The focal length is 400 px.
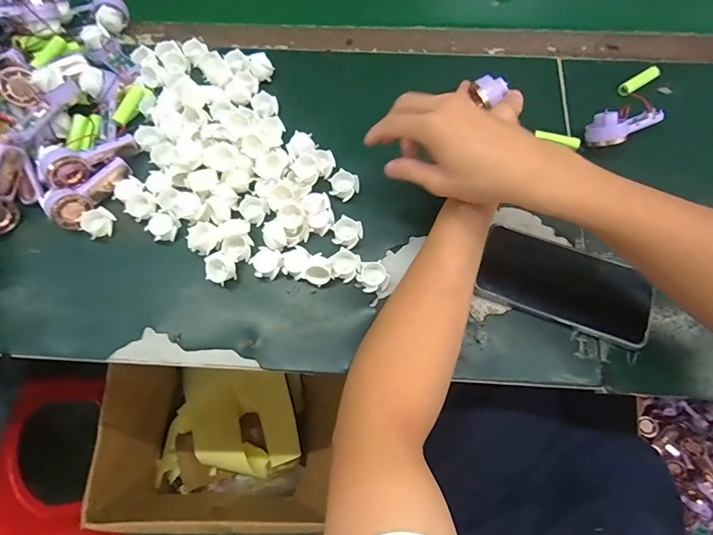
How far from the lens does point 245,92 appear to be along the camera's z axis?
46.2 centimetres

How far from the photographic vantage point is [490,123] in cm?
30.0

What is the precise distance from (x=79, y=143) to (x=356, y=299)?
0.36m

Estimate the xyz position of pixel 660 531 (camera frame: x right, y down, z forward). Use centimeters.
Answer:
(33.3, 28.9, 43.7)

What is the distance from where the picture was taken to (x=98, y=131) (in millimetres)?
453

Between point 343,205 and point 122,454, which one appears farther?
point 122,454

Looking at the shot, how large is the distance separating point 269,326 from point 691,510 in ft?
3.05

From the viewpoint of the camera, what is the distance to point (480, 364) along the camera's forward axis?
381 mm

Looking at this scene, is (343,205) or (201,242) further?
(343,205)

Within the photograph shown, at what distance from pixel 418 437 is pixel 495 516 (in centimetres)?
18.8

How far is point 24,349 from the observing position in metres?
0.38

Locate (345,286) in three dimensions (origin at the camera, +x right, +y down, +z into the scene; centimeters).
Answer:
(-1.1, 1.9, 40.5)

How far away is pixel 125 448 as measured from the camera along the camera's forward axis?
70.3 cm

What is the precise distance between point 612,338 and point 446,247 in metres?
0.19

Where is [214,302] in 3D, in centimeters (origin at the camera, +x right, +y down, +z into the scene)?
(-14.5, 3.5, 40.7)

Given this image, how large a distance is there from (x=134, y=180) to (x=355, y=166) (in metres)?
0.28

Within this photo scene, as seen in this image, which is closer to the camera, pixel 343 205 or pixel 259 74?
pixel 343 205

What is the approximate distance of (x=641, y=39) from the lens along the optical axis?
1.676 feet

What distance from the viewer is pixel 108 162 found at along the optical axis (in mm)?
432

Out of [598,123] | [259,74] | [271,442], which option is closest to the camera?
[598,123]

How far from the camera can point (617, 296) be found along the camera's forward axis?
400 millimetres

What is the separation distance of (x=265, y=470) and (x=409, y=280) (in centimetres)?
71.3

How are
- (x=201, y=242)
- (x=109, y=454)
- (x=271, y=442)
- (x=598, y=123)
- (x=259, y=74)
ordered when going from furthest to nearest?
(x=271, y=442) → (x=109, y=454) → (x=259, y=74) → (x=598, y=123) → (x=201, y=242)
